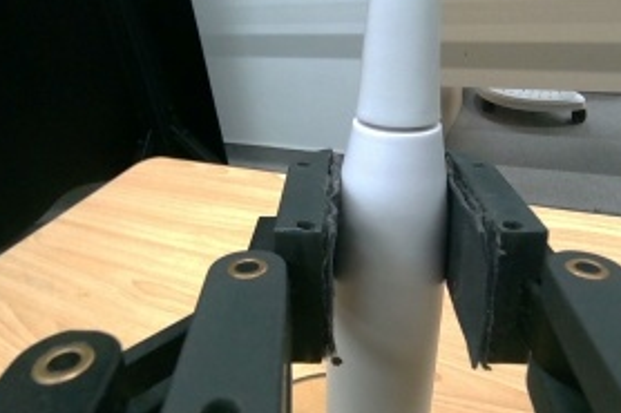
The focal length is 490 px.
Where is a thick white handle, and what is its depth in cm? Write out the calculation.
Location: (387, 228)
Edge pixels: (345, 158), (443, 164)
Size in the image = √((443 − 345)² + (164 − 158)²) = 98 px
Actual size ≈ 1.9 cm
Distance from the camera = focal length × actual size / size in the image = 490 × 1.9 / 98 = 9.5 cm
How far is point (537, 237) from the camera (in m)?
0.073
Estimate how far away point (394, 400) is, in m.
0.108
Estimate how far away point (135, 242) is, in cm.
43.8
